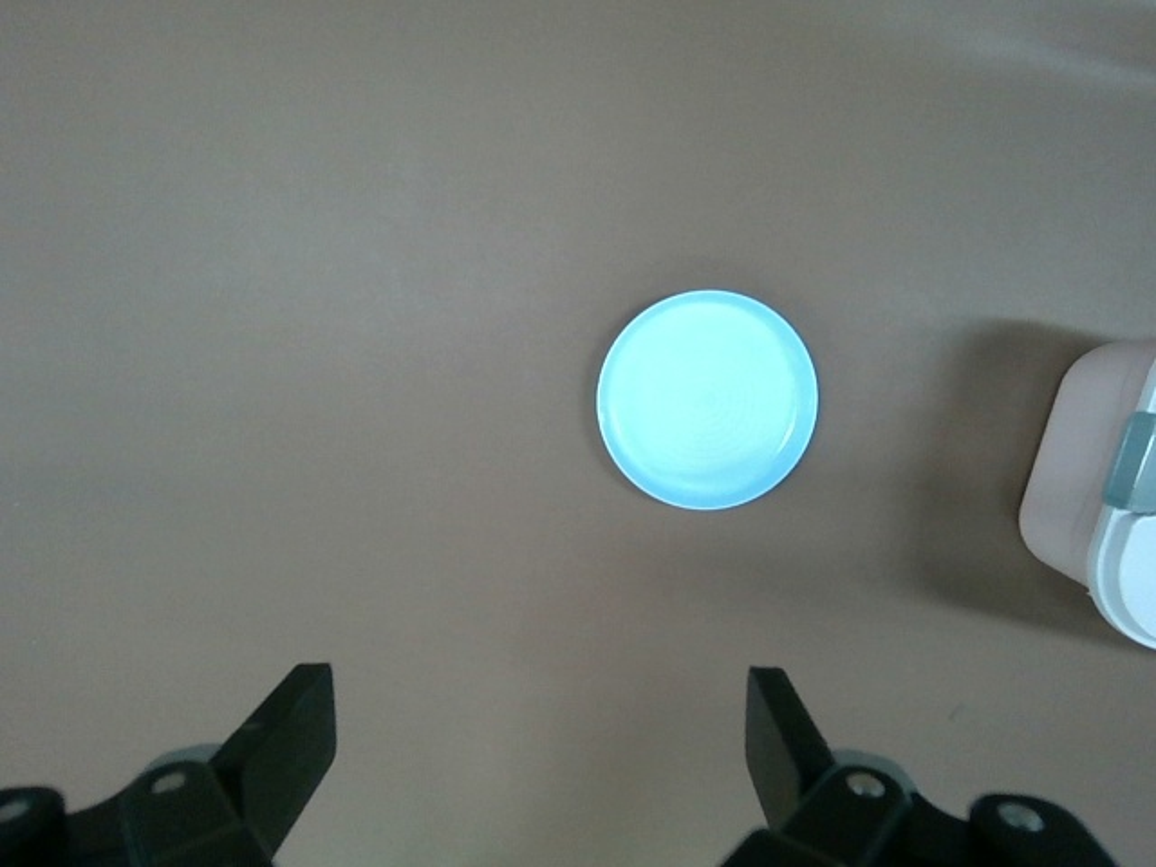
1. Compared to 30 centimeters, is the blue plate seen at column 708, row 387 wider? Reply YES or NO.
NO.
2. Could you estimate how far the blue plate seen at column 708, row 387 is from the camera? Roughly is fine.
Estimated at 61 centimeters.
